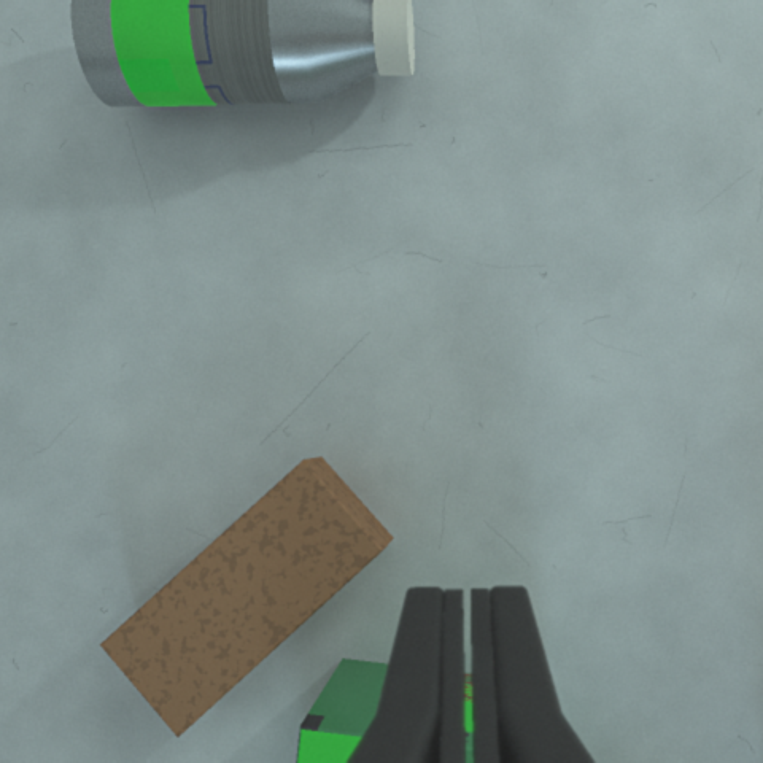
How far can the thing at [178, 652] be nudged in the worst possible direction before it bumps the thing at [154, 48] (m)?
0.142 meters
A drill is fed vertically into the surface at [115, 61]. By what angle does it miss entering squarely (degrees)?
44°
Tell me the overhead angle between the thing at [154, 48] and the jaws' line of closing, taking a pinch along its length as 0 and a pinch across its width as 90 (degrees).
1°
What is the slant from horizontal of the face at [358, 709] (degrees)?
90°
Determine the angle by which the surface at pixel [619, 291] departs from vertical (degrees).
90°
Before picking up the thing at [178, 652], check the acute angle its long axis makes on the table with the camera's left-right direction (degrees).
42°
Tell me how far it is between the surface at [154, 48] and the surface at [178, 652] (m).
0.224 meters
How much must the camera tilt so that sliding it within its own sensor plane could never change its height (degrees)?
9°
